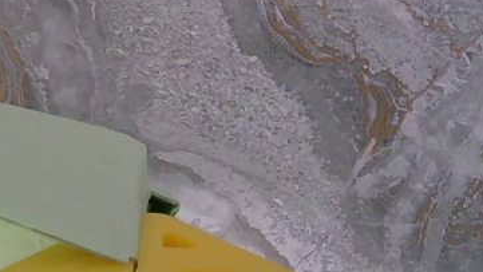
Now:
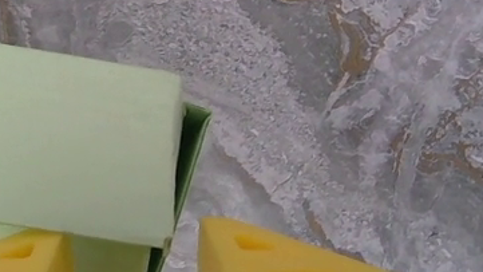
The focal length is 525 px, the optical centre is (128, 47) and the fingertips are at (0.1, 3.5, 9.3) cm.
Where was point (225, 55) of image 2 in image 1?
[249, 120]
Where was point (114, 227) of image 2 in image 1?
out of view
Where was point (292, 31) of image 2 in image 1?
[318, 94]
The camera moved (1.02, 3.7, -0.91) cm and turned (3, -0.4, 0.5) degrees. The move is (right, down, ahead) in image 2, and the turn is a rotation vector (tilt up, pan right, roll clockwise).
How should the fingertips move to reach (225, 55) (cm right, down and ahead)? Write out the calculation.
In image 1: (249, 120)
Lens distortion: small
Without the rotation = (249, 120) rotated by (-3, 0.4, -0.5) degrees = (255, 147)
Parallax in y = 147 - 55 = 92 px
Pixels from centre = 147 - 47 = 100 px
Depth = (focal length * move down - pixels from centre * move ahead) / parallax = (525 * 3.7 - 100 * (-0.91)) / 92 = (1942.5 - (-91)) / 92 = 2033.5 / 92 = 22.1 cm
Right of the camera = (x - centre x) * depth / focal length = (225 - 128) * 22.1 / 525 = 4.1 cm
Down from the camera = (y - centre y) * depth / focal length = (55 - 47) * 22.1 / 525 = 0.3 cm
Offset = (right, down, depth) - fingertips = (4.1, 0.3, 22.1) - (0.1, 3.5, 9.3) = (4.0, -3.2, 12.8) cm
Between the fingers? no
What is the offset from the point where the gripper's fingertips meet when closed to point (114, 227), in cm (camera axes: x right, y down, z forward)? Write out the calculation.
In image 1: out of view, so can't triangulate
Estimated depth ~ 8.5 cm
Right of the camera = (x - centre x) * depth / focal length = (114 - 128) * 8.5 / 525 = -0.2 cm
Down from the camera = (y - centre y) * depth / focal length = (227 - 47) * 8.5 / 525 = 2.9 cm
Offset = (right, down, depth) - fingertips = (-0.2, 2.9, 8.5) - (0.1, 3.5, 9.3) = (-0.3, -0.6, -0.8) cm
Between the fingers? yes
